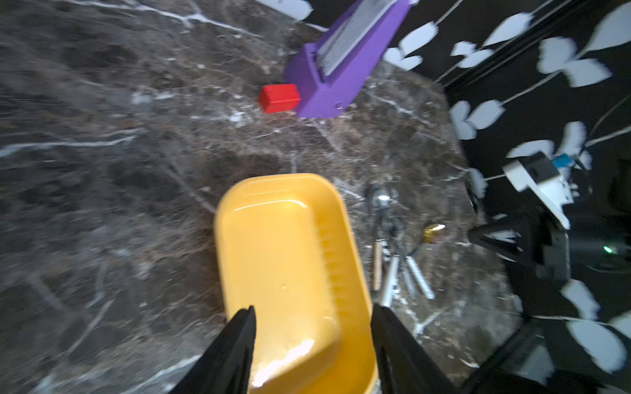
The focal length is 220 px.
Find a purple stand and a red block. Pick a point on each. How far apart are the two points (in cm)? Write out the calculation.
Purple stand: at (327, 92), depth ≈ 35.2 cm
Red block: at (279, 97), depth ≈ 33.7 cm
Difference in the image plane ≈ 7.6 cm
Depth difference = 35.2 - 33.7 = 1.5 cm
Total distance = √(difference in the image plane² + depth difference²) = √(7.6² + 1.5²) = 7.7 cm
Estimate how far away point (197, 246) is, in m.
0.25
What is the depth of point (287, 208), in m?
0.32
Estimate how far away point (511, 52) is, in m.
0.66
